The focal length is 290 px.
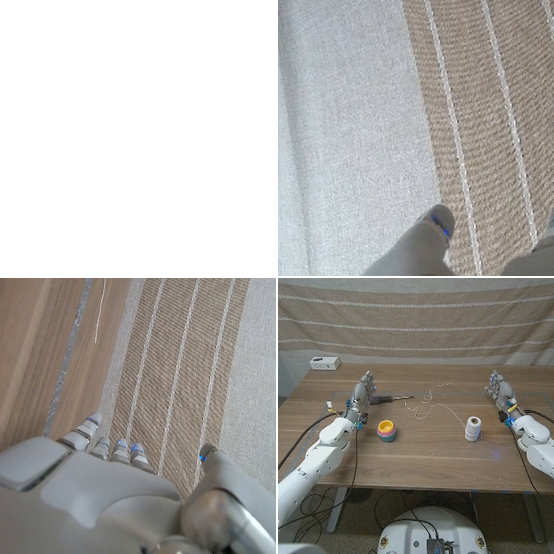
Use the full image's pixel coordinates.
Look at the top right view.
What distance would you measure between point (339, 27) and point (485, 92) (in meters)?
0.351

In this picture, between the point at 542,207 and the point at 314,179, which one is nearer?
the point at 542,207

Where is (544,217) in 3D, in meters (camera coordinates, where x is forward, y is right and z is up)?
(0.447, 0.211, -0.121)

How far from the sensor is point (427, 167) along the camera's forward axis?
56.4 centimetres

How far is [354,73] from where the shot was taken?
671mm

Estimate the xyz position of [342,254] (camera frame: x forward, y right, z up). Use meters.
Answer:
(0.635, -0.137, -0.214)

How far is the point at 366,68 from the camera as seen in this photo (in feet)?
2.157

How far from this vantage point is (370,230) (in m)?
0.610

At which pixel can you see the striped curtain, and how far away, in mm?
(500, 66), 515 mm

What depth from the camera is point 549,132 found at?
0.458 m

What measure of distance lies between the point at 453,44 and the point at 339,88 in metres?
0.259

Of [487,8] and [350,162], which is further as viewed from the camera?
[350,162]

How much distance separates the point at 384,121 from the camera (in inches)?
24.47

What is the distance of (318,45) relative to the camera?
0.725 metres

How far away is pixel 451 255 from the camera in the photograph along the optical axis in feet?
1.710

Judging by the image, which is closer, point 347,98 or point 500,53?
point 500,53

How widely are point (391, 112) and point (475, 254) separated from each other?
0.298 meters

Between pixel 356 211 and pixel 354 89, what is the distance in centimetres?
22.7
